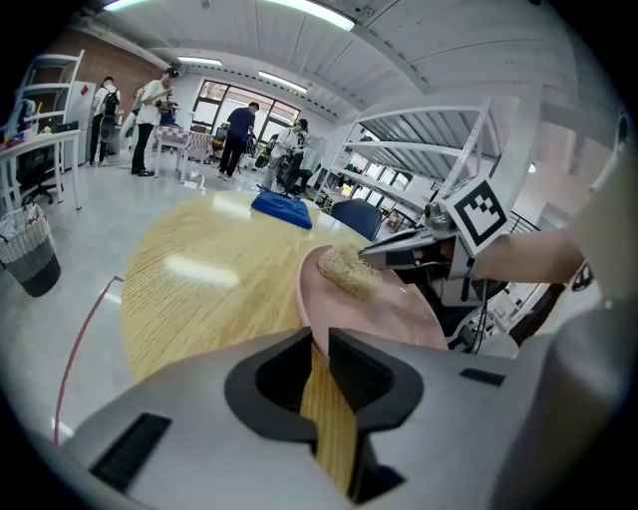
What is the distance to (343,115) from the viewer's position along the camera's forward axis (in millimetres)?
3651

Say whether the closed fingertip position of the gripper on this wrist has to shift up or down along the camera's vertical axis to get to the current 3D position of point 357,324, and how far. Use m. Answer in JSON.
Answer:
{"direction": "down", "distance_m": 0.028}

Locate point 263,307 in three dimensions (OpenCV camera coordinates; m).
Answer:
(-0.054, 0.053, 0.141)

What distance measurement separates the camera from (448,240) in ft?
0.470

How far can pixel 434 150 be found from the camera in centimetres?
83.3

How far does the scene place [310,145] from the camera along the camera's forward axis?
13.654ft

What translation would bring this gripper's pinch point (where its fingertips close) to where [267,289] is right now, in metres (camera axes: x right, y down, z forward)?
(-0.064, -0.014, 0.051)

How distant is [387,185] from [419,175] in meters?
0.792

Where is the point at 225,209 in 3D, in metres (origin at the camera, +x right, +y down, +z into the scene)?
(-0.172, -0.084, 0.249)

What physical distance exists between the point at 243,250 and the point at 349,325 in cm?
16.3

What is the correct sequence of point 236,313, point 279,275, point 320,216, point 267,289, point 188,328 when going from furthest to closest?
point 320,216
point 279,275
point 267,289
point 236,313
point 188,328

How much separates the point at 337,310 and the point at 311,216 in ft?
1.073

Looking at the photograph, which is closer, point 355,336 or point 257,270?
point 355,336

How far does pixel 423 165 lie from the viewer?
1.219m

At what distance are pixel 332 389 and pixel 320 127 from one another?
5.723 metres

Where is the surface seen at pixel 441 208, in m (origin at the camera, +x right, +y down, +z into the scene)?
(0.160, -0.060, 0.160)

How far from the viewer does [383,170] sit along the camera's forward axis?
4.471 meters

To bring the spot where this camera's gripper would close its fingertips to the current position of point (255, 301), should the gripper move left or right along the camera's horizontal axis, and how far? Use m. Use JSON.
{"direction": "left", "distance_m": 0.071}

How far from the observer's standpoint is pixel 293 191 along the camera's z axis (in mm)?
2695

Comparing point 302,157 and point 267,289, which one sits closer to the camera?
point 267,289

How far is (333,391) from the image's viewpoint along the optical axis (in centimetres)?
10.2

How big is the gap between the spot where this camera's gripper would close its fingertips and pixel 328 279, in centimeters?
9.1

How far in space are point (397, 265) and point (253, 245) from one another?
0.198 metres

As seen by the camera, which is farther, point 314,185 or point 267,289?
point 314,185

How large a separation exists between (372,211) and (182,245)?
118.2cm

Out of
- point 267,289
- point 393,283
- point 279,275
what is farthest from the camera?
point 393,283

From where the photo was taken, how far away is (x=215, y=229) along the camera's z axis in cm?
19.5
